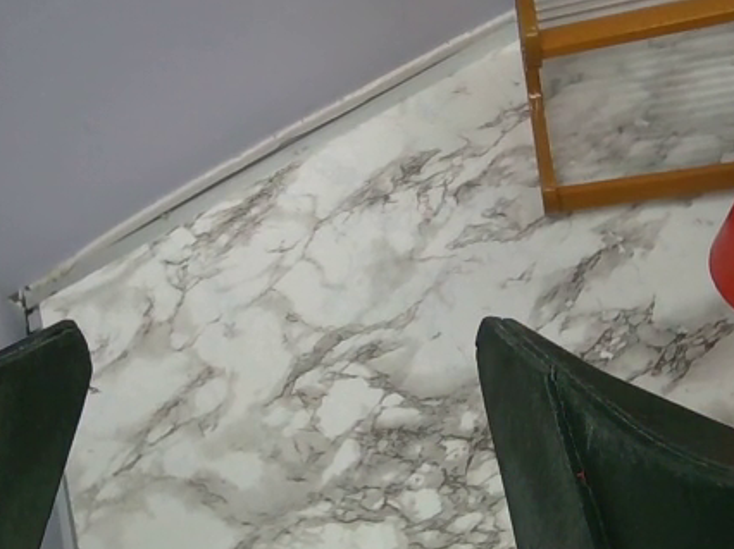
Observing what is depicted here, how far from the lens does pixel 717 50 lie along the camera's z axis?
585mm

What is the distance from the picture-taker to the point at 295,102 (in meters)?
0.67

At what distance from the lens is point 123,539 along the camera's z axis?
0.56 metres

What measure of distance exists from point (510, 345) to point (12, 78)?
1.756 feet

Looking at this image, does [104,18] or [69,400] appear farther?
[104,18]

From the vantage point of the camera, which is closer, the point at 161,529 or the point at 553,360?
the point at 553,360

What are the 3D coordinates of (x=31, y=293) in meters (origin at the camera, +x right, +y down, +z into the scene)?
(-0.366, 0.021, 0.710)

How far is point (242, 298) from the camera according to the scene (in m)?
0.62

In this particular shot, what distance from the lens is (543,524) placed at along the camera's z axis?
4.51 inches

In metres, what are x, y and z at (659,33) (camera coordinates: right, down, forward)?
(0.183, -0.152, 0.431)

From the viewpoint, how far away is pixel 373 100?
26.62 inches

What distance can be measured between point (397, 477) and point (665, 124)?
0.36 metres

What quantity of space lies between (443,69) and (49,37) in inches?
14.23

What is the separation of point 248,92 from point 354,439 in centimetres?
33.6

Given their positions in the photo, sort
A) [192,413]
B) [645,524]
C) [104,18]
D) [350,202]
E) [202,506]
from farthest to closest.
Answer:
1. [350,202]
2. [192,413]
3. [202,506]
4. [104,18]
5. [645,524]

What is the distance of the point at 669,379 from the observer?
49.6 cm

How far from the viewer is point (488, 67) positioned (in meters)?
0.65

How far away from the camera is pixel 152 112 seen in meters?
0.61

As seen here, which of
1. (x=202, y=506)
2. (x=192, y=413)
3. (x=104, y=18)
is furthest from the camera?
(x=192, y=413)

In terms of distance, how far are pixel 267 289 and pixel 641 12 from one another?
37.0cm

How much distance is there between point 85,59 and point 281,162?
0.21m

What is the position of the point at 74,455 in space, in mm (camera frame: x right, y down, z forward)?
(-268, 166, 604)
